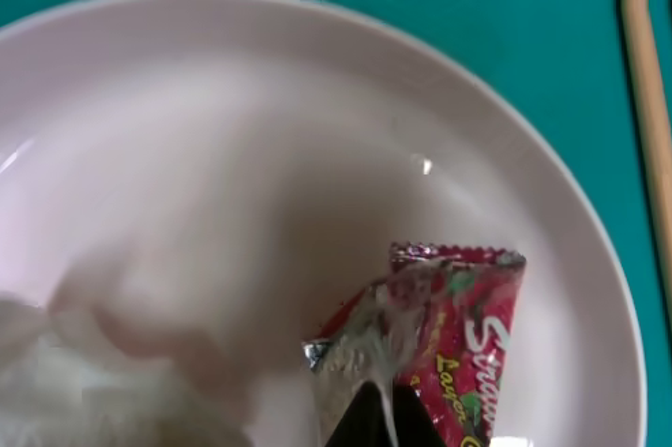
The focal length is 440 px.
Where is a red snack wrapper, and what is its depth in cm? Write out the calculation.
Position in the image: (436, 311)
Edge pixels: (323, 336), (501, 370)
Size in pixels = sqrt((501 - 323)**2 + (370 - 336)**2) = 181 px
True size ~ 4.3 cm
Distance = focal length * true size / size in pixels = 440 * 4.3 / 181 = 10.5 cm
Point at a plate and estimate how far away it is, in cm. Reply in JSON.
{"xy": [206, 143], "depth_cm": 10.5}
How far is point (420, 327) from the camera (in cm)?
9.7
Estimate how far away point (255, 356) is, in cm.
11.1
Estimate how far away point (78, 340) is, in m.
0.103
